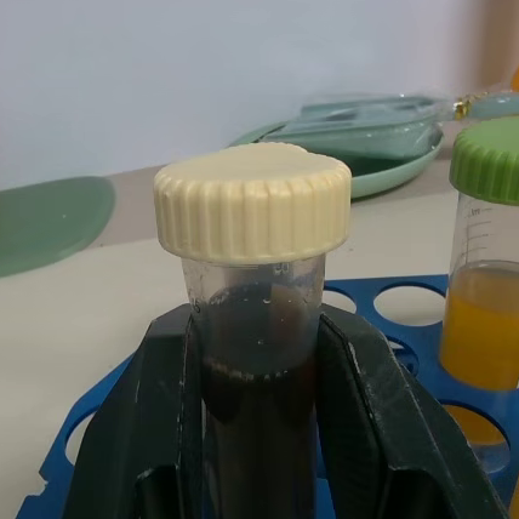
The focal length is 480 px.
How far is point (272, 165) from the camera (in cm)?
7.5
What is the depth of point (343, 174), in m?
0.072
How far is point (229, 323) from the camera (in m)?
0.079
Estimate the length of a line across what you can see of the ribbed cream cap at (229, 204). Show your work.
Real span ≈ 3.0 cm
Edges: (156, 209), (350, 198)
Span in the image = √((350 - 156)² + (209 - 198)²) = 194 px
